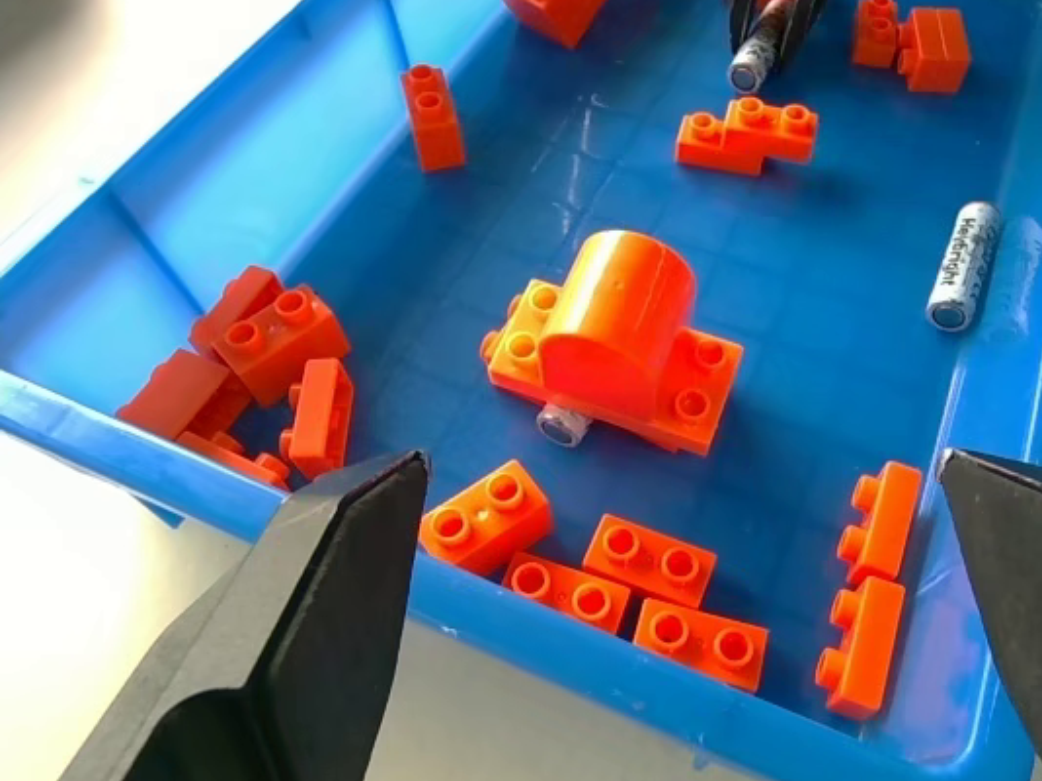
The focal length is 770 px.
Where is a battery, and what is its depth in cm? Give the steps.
Pixel: (978, 225)
Edge pixels: (942, 259), (988, 274)
Apparent size = sqrt((988 - 942)^2 + (274 - 259)^2) = 48 px
Physical size: about 1.3 cm
Depth = focal length * physical size / apparent size = 770 * 1.3 / 48 = 20.9 cm
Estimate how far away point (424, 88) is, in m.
0.229
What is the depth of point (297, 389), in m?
0.182
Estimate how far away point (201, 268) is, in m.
0.194
